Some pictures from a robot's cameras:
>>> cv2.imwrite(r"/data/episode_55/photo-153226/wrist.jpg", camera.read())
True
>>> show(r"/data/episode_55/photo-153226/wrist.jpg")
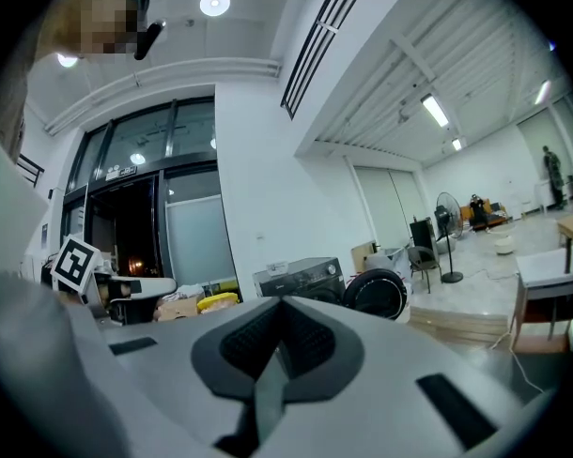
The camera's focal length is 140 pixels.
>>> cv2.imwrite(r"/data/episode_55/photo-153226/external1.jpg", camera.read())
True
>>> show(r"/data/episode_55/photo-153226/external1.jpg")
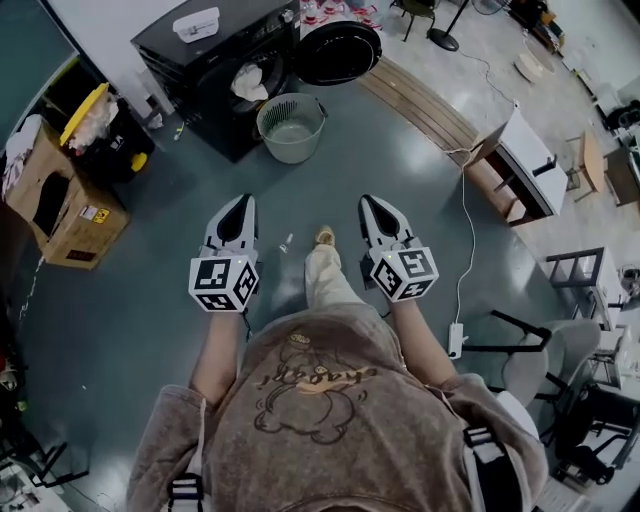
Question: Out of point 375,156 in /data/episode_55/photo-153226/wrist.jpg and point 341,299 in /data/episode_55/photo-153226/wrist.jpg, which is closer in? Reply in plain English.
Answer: Going with point 341,299 in /data/episode_55/photo-153226/wrist.jpg.

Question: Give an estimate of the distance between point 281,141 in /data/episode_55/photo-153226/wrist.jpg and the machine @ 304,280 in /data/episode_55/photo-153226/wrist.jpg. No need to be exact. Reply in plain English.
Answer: Estimated: 215 centimetres.

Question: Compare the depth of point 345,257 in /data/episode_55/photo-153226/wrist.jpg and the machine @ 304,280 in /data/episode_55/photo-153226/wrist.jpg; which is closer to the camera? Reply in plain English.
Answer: The machine @ 304,280 in /data/episode_55/photo-153226/wrist.jpg is the nearer one.

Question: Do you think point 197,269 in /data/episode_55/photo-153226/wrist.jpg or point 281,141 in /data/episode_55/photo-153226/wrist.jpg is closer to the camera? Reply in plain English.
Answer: Point 197,269 in /data/episode_55/photo-153226/wrist.jpg is closest.

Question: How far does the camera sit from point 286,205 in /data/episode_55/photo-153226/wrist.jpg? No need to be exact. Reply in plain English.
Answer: Somewhere near 191 centimetres.

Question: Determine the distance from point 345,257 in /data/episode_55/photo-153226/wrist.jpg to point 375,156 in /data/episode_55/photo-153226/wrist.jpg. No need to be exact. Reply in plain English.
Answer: 256 centimetres or so.

